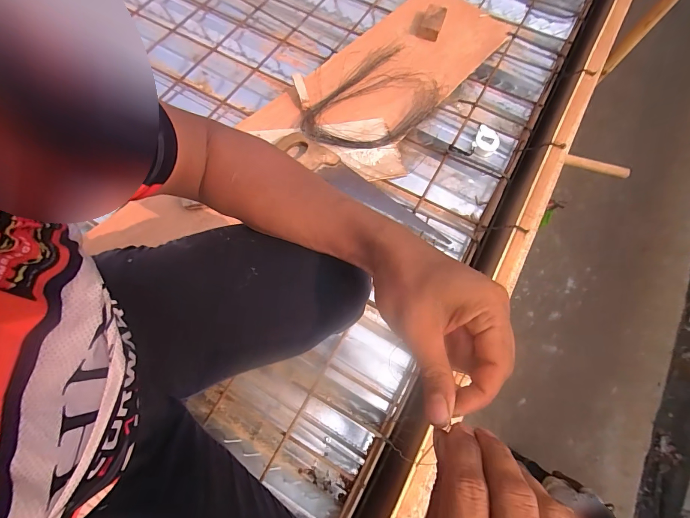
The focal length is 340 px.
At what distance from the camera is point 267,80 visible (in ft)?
3.474

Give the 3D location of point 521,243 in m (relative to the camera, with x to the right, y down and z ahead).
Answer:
(0.375, -0.033, 0.726)

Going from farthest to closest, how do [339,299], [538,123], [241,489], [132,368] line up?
[538,123] > [241,489] > [132,368] > [339,299]

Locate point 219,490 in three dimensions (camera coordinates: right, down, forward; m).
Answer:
(-0.154, 0.283, 0.420)

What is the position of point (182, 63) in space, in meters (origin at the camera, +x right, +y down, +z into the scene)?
(-0.514, -0.619, 1.086)

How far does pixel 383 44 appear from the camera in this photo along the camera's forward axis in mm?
1016

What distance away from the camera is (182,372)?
416 millimetres

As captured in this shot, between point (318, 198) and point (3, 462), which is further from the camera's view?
point (318, 198)

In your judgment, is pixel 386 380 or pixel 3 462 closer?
pixel 3 462

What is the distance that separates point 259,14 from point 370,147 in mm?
668

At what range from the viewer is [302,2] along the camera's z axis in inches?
49.12

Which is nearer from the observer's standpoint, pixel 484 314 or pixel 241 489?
pixel 484 314

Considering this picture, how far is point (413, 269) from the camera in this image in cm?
24.5

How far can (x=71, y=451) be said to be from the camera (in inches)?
9.92

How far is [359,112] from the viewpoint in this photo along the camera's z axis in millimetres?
928

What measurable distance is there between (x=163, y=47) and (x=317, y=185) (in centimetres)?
112.2

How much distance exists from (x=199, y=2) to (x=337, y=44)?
1.546 ft

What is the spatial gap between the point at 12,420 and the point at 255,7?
129.1 cm

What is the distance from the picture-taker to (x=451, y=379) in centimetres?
22.7

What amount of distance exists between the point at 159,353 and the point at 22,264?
215 millimetres

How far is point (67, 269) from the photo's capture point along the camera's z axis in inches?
9.34

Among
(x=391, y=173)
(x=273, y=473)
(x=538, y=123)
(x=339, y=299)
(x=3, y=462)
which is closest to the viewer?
(x=3, y=462)

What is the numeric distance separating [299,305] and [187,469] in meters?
0.274
